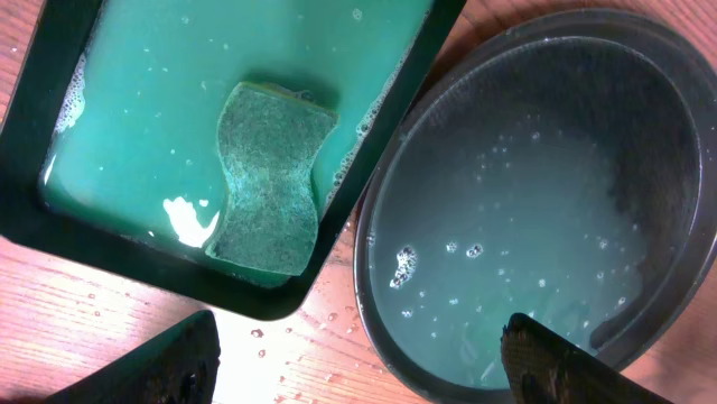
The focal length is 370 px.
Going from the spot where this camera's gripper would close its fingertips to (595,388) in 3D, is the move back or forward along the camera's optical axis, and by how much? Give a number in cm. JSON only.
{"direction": "back", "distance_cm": 3.5}

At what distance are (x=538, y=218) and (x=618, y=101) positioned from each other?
115 millimetres

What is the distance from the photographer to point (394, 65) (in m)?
0.249

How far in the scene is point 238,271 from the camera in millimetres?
267

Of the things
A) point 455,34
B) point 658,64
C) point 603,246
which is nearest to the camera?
point 455,34

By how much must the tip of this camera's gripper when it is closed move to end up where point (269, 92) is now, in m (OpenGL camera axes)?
(-0.055, 0.100, -0.123)

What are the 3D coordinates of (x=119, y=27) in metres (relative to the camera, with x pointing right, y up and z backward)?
(-0.141, 0.102, -0.209)

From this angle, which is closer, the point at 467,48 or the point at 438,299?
the point at 467,48

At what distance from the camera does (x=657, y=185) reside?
1.093 ft

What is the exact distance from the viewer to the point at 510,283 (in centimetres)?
33.0

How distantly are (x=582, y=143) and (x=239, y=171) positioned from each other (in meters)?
0.273

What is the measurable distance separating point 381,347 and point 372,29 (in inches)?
9.66

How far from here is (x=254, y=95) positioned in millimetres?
216

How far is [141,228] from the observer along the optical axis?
0.804 ft

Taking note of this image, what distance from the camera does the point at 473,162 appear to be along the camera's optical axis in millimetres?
285

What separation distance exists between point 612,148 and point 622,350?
0.723ft

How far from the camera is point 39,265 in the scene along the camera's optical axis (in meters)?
0.244

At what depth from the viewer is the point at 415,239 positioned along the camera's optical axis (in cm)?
29.5

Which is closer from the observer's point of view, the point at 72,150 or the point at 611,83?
the point at 72,150

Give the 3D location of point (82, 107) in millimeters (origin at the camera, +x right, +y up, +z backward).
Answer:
(-168, 58, -216)

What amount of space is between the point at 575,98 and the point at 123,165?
0.332 meters

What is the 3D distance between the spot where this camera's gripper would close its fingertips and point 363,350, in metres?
0.247

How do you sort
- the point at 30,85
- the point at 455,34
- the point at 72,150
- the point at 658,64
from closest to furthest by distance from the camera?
the point at 30,85, the point at 72,150, the point at 455,34, the point at 658,64

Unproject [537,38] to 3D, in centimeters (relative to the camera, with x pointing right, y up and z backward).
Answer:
(12.6, 11.9, -26.1)

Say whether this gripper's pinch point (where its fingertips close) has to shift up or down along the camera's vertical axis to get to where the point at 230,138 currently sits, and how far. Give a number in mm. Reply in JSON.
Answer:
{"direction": "up", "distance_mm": 73}

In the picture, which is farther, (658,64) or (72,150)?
(658,64)

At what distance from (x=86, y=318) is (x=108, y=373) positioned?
0.260 m
